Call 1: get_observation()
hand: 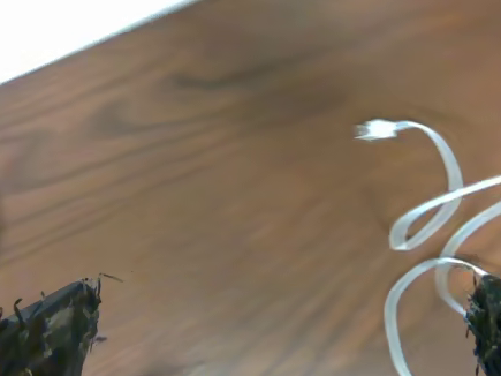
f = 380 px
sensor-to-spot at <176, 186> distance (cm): 33
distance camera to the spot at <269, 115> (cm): 34
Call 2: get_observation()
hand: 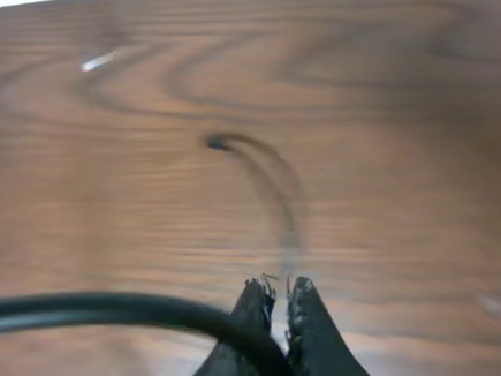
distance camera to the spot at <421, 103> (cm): 31
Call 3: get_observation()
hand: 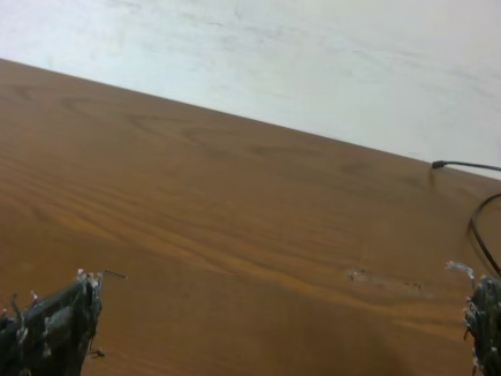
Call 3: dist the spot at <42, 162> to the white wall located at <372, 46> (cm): 46
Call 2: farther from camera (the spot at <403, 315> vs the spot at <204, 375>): spot at <403, 315>
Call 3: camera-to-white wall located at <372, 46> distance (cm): 53
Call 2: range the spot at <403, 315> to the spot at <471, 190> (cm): 11
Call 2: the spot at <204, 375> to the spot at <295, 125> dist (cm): 29
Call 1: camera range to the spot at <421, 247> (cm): 31
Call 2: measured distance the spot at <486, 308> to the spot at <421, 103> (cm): 17
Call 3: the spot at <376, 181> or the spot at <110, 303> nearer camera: spot at <110, 303>
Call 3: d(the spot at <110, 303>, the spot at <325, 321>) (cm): 17
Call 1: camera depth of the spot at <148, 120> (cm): 34
